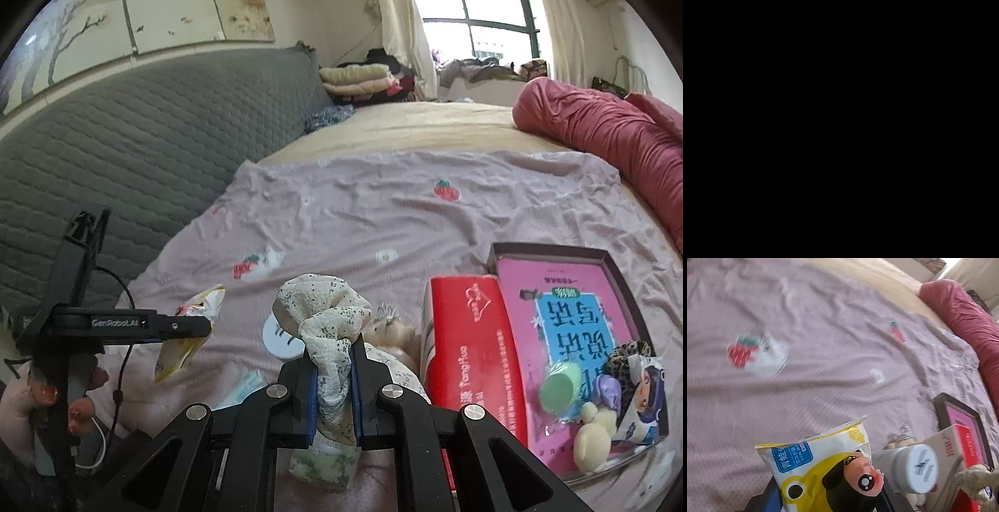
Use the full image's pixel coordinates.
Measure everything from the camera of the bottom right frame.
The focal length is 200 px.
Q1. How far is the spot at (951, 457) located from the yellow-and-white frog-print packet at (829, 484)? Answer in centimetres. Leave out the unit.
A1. 22.7

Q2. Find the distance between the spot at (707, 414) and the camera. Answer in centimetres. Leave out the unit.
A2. 17.6

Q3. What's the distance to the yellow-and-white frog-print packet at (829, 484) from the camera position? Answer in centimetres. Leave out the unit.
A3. 9.4

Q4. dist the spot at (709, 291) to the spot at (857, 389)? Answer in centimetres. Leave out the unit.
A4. 35.3

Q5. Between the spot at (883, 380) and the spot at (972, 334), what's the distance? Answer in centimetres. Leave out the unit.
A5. 91.4

